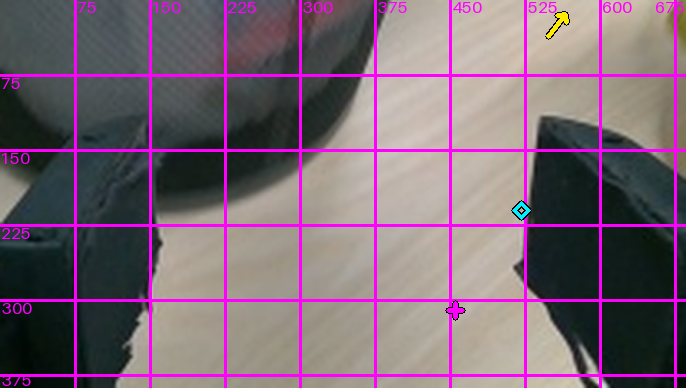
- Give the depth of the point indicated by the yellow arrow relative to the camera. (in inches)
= 15.3
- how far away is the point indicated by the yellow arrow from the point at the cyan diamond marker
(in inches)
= 5.4
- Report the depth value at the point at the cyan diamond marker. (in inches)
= 12.2
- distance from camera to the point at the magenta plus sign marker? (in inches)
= 11.0
